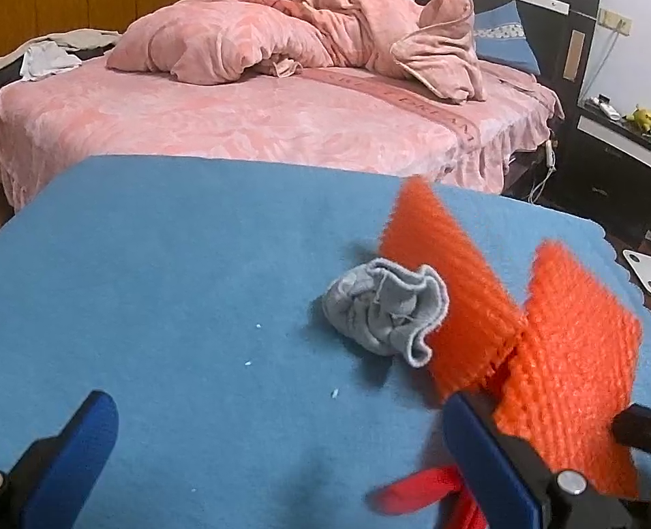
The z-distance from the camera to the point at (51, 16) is 201 cm.
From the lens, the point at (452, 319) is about 20 cm away.
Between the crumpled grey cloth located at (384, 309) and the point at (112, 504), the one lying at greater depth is the crumpled grey cloth located at (384, 309).
